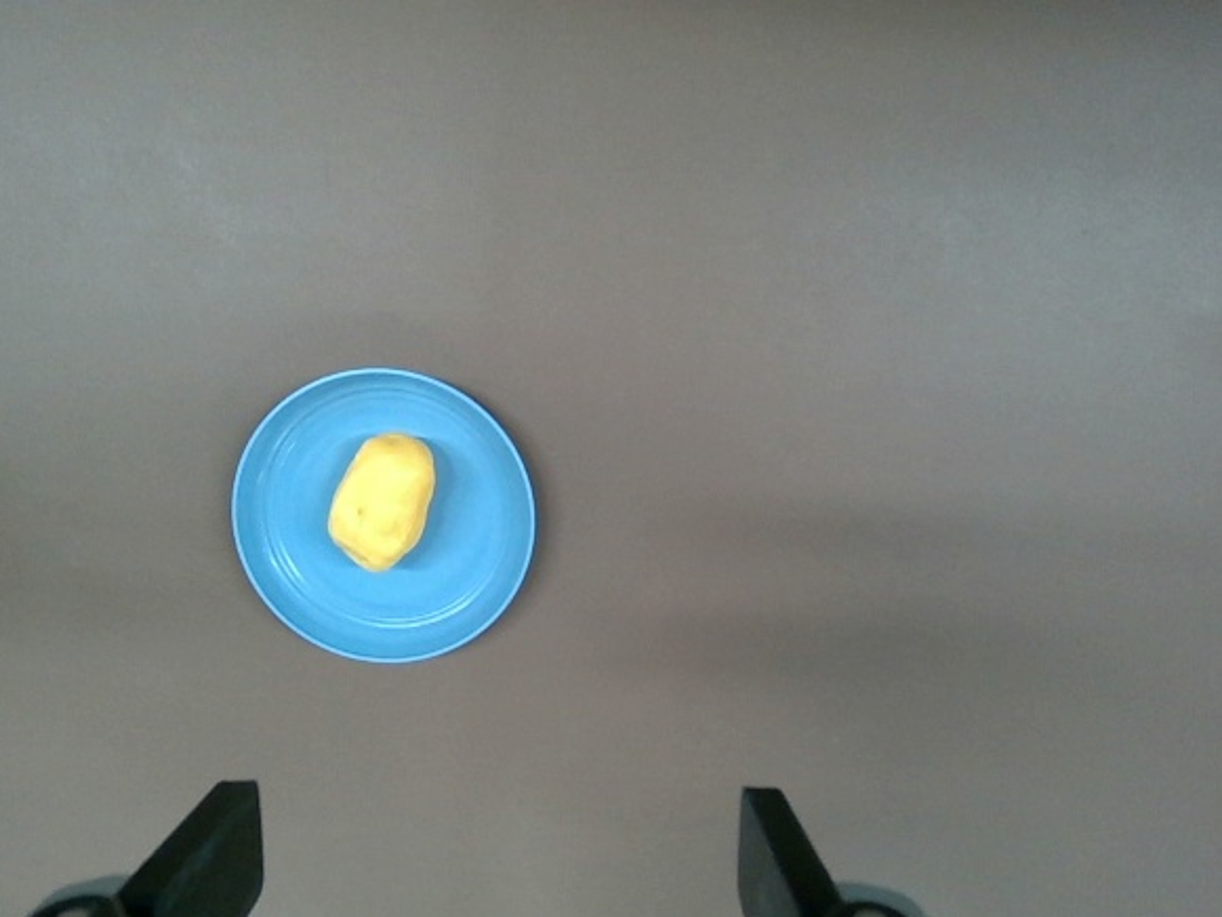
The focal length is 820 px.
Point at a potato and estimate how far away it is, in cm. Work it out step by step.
Location: (381, 503)
Endpoints: (355, 560), (415, 440)
Size in pixels = sqrt((415 - 355)^2 + (560 - 440)^2) = 134 px
True size ≈ 8.6 cm
Distance = focal length * true size / size in pixels = 820 * 8.6 / 134 = 52.6 cm
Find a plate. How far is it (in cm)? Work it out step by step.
Location: (423, 608)
Endpoints: (232, 515), (535, 515)
Size in pixels = 535 - 232 = 303 px
True size ≈ 19.9 cm
Distance = focal length * true size / size in pixels = 820 * 19.9 / 303 = 53.9 cm
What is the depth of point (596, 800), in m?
0.596
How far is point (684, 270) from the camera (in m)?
0.518
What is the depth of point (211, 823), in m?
0.131
